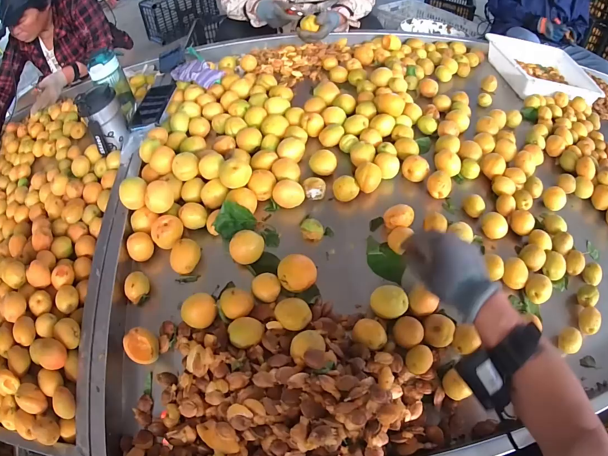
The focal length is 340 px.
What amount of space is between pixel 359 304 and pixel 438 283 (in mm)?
153

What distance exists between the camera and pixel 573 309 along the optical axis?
1.465 feet

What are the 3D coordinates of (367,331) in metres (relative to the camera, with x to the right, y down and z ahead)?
(0.081, 0.132, 0.419)

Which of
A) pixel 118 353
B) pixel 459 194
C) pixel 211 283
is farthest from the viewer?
pixel 459 194

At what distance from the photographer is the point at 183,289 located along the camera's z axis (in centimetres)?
51.6

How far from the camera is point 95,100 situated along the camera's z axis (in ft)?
1.74

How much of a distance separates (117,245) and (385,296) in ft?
1.39

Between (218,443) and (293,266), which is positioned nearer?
(218,443)

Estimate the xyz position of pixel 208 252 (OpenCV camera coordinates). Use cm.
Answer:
(-16.3, 4.0, 56.6)

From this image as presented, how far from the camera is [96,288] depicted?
0.46 meters

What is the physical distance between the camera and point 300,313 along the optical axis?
1.458 feet

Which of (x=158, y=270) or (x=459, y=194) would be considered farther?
(x=459, y=194)

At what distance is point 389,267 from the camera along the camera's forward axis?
1.672 ft

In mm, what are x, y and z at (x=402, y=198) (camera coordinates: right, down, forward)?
(183, -57, 621)

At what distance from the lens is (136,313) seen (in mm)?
510

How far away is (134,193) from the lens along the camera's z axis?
52.1 cm

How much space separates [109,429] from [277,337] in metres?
0.28

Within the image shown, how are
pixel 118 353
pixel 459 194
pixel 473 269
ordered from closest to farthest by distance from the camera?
1. pixel 473 269
2. pixel 118 353
3. pixel 459 194

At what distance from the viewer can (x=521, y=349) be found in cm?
27.2

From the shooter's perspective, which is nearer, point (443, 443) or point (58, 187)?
point (443, 443)

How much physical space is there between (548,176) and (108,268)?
89.5 centimetres

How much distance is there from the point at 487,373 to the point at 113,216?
0.59 m

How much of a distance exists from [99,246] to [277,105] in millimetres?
445
